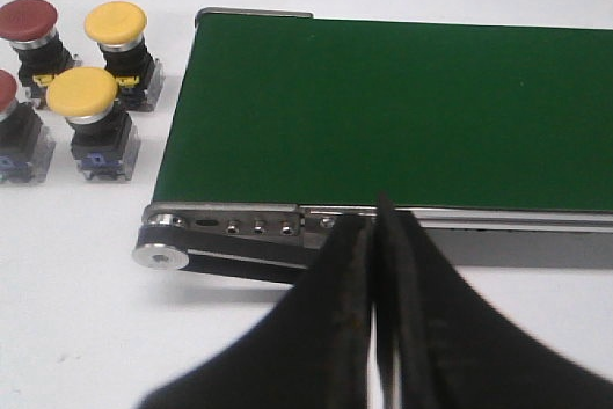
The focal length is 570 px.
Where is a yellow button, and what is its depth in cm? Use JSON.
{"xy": [114, 22], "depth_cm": 37.6}
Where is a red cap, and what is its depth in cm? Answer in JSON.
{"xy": [27, 19], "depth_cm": 37.2}
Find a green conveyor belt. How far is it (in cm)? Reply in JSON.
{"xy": [305, 111], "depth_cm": 34.7}
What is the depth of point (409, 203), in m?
0.312
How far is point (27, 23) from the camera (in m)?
0.370
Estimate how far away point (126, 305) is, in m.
0.336
